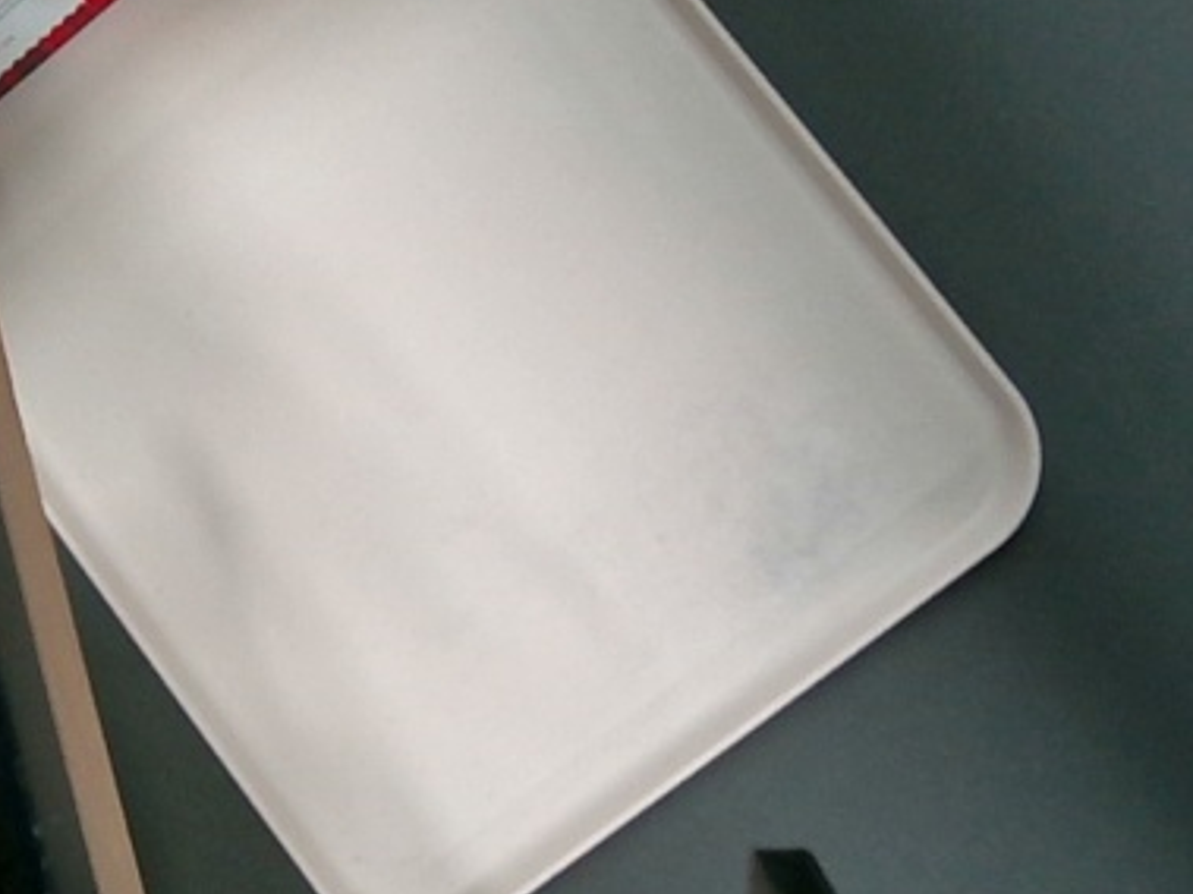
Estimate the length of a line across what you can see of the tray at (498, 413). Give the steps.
Physical size ~ 27.1 cm
Edges: (103, 591), (750, 69)
Size in the image = sqrt((750 - 103)**2 + (591 - 69)**2) = 831 px
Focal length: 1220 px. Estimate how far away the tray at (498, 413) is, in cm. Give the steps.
Distance from the camera = focal length * physical size / size in the image = 1220 * 27.1 / 831 = 39.8 cm
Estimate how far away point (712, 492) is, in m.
0.386
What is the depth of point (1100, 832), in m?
0.373
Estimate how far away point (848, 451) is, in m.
0.382
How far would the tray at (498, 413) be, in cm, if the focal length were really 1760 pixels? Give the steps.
Distance from the camera = focal length * physical size / size in the image = 1760 * 27.1 / 831 = 57.4 cm
